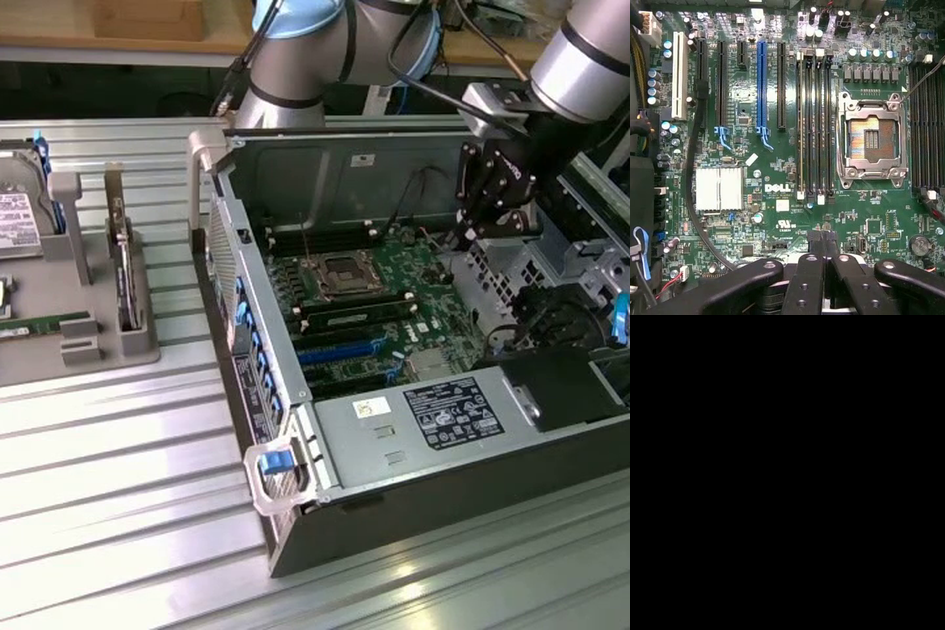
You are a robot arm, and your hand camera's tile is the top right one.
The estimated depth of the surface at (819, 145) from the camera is 26.7 cm.
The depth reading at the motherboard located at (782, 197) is 26.9 cm.
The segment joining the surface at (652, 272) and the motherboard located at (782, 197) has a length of 13.9 cm.
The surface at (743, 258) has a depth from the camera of 26.4 cm.
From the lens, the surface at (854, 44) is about 27.8 cm away.
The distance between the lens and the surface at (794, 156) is 27.1 cm.
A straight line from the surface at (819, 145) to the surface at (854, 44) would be 11.9 cm long.
